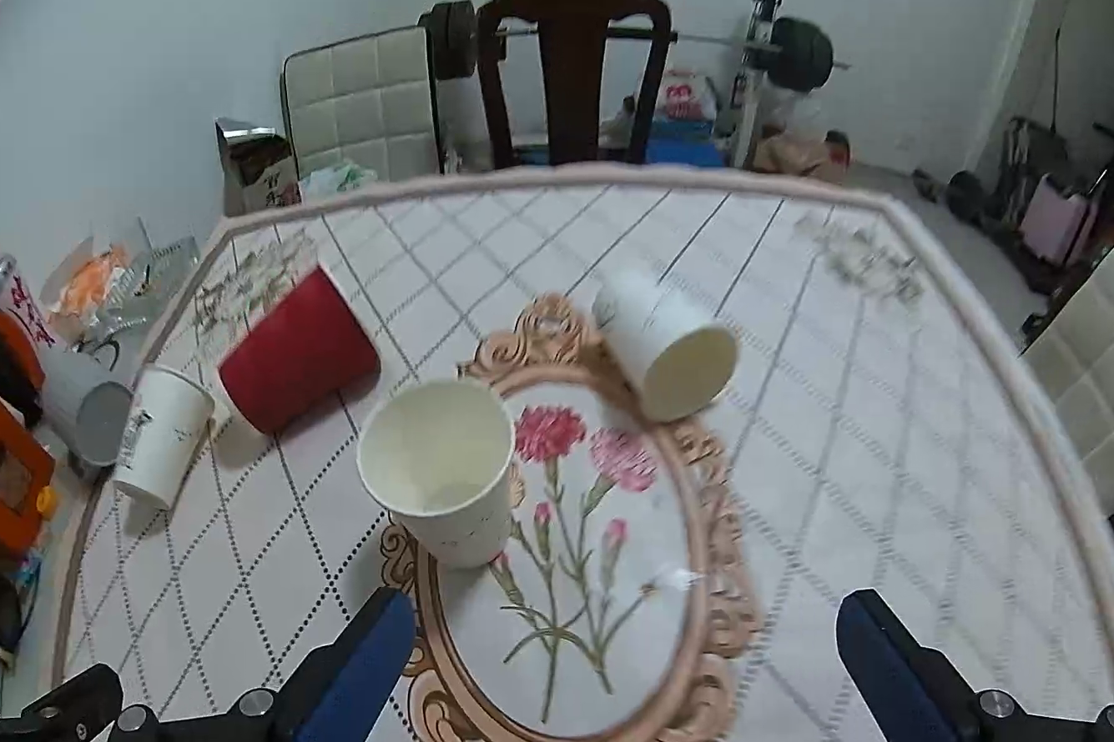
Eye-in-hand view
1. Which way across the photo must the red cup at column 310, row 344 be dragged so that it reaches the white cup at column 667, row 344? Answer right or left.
right
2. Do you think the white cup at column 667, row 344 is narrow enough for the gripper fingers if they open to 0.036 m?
no
